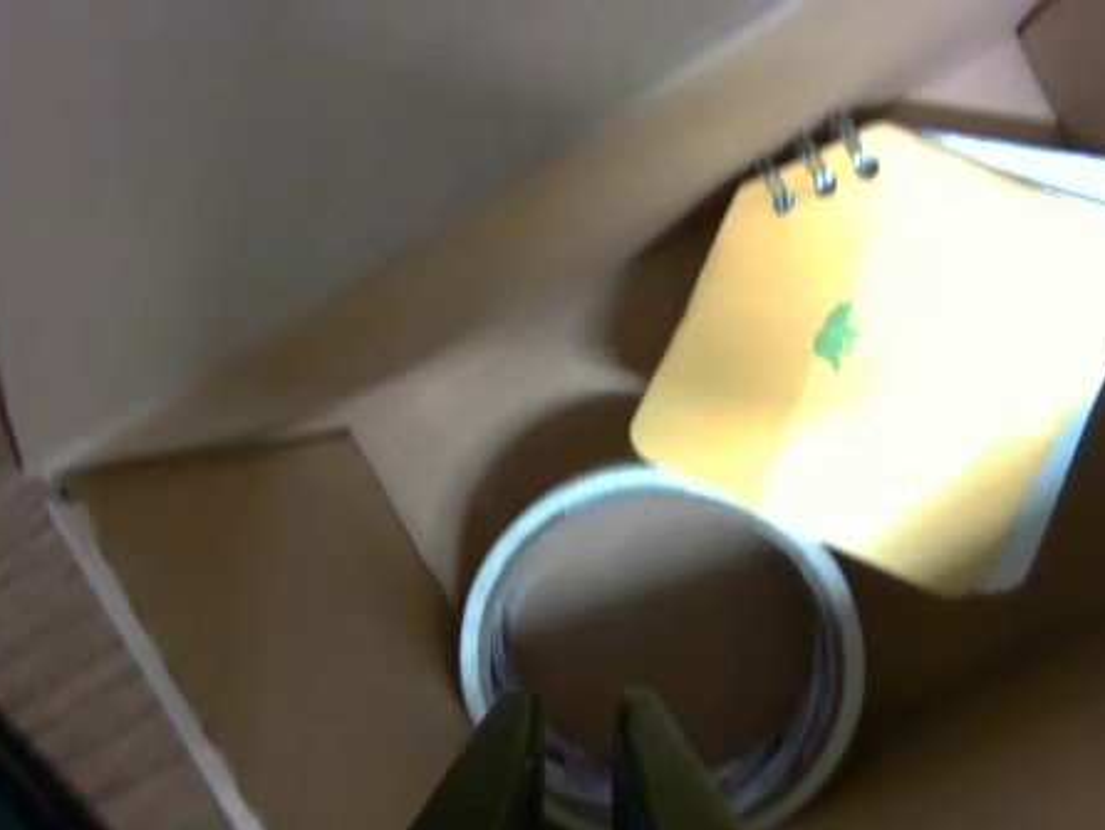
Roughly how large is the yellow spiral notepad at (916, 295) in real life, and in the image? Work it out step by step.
Actual size ≈ 7.6 cm
Edges: (809, 533), (975, 165)
Size in the image = sqrt((975 - 809)^2 + (533 - 165)^2) = 404 px
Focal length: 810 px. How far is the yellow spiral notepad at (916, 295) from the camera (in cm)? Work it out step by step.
Depth = focal length * actual size / size in the image = 810 * 7.6 / 404 = 15.2 cm
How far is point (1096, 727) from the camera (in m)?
0.159
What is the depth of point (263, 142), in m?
0.110
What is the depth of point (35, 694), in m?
0.229
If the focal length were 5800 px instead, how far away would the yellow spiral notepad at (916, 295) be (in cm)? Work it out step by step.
Depth = focal length * actual size / size in the image = 5800 * 7.6 / 404 = 109.1 cm
